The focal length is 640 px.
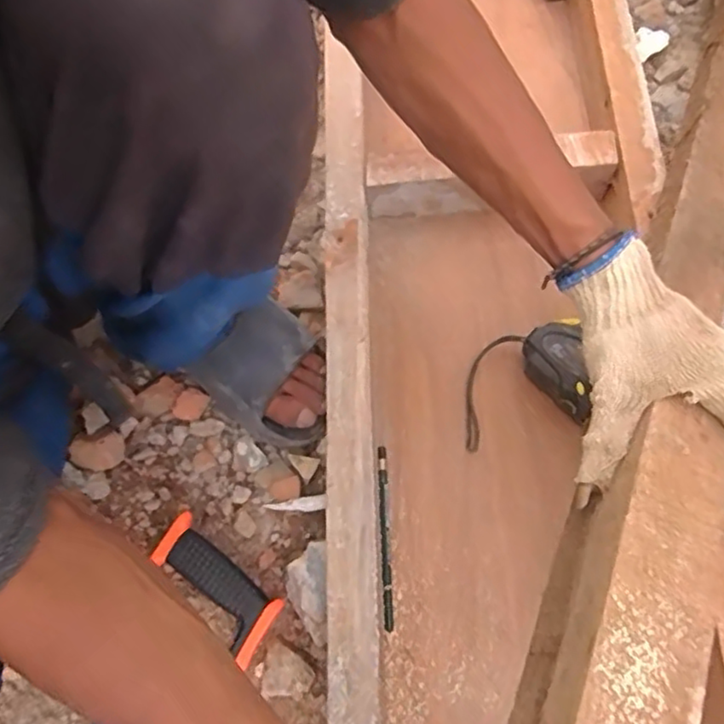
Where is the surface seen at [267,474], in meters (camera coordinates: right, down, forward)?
(-0.090, 0.107, 0.613)

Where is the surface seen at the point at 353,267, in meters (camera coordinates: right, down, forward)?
(-0.008, -0.084, 0.570)

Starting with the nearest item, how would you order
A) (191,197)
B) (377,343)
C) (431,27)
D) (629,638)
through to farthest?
(191,197) < (629,638) < (431,27) < (377,343)

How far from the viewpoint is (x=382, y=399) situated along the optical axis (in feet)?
1.89

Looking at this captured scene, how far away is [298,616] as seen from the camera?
562mm

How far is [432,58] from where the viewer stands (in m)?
0.37

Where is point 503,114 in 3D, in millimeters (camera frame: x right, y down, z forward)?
(83, -145, 376)

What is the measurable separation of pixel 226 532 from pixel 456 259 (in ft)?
1.10

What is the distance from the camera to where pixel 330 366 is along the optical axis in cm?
53.9

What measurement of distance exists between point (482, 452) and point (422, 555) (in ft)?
0.33

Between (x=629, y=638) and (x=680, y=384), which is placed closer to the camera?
(x=629, y=638)

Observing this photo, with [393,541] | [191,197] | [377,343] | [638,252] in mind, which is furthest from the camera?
[377,343]

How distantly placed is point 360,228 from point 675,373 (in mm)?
305

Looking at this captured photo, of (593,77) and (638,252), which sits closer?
(638,252)

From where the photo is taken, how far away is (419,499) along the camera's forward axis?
1.776ft

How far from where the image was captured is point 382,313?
60.9 cm

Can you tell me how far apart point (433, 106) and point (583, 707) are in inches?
12.91

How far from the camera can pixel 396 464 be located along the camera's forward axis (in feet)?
1.82

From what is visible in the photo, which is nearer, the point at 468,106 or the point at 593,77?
the point at 468,106

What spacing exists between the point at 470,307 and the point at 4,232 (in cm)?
40.7

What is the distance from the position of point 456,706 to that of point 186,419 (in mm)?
349

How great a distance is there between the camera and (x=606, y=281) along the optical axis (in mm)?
393

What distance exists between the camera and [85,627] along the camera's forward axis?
30.5 centimetres
